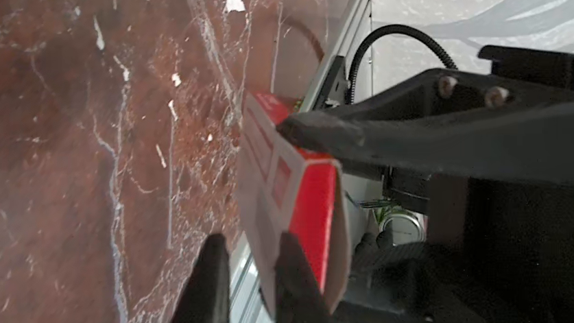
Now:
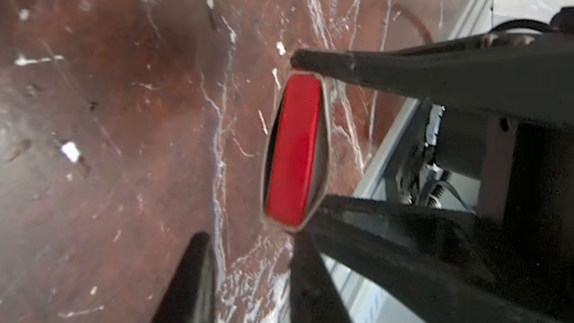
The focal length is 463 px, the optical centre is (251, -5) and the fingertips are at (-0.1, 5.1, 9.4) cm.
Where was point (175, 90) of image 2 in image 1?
[66, 139]
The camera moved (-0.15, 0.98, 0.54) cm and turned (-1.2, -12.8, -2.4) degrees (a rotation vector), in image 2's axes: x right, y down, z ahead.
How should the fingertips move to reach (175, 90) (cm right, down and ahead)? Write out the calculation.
Same point in image 1: (66, 139)
Lens distortion: small, but non-square pixels can throw off triangulation
Depth ≈ 17.9 cm
Right of the camera ≈ -2.9 cm
Down from the camera ≈ 3.4 cm
From the fingertips = (right, down, depth) - fingertips = (-2.9, 3.4, 17.9) - (-0.1, 5.1, 9.4) = (-2.8, -1.7, 8.5) cm
Between the fingers? no
